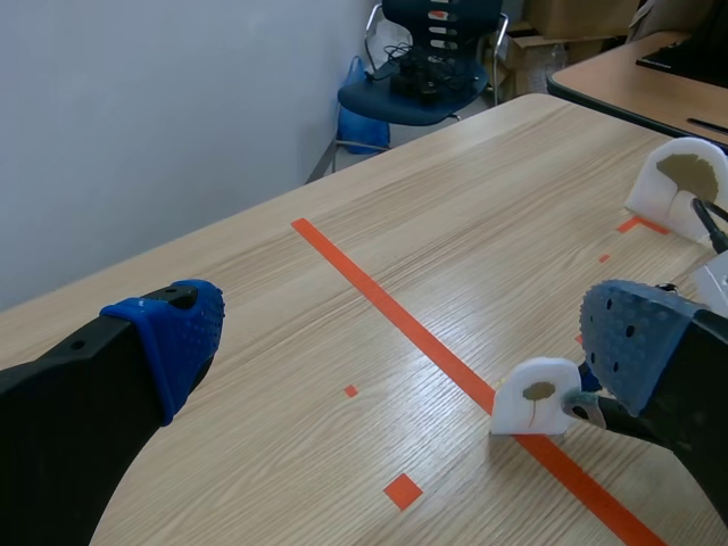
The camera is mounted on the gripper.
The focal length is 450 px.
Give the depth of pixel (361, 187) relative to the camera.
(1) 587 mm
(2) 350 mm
(1) 587 mm
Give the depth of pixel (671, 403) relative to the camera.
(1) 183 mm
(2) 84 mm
(2) 84 mm
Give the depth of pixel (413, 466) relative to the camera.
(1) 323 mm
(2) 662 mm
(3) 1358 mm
(1) 323 mm
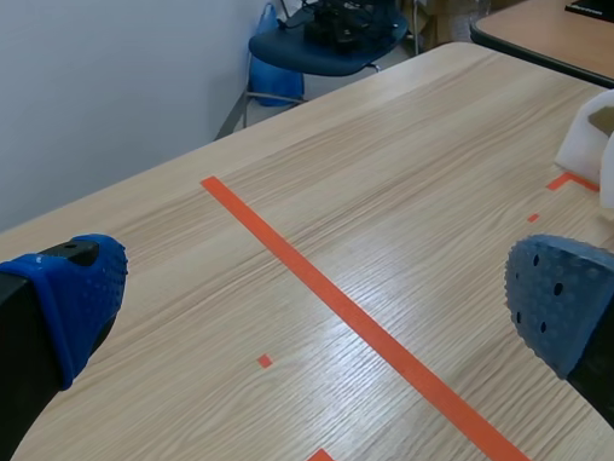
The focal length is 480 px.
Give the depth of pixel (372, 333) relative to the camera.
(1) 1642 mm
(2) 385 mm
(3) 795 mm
(2) 385 mm
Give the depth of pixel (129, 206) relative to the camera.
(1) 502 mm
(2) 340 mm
(1) 502 mm
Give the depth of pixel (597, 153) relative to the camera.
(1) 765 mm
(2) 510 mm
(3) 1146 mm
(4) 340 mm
(2) 510 mm
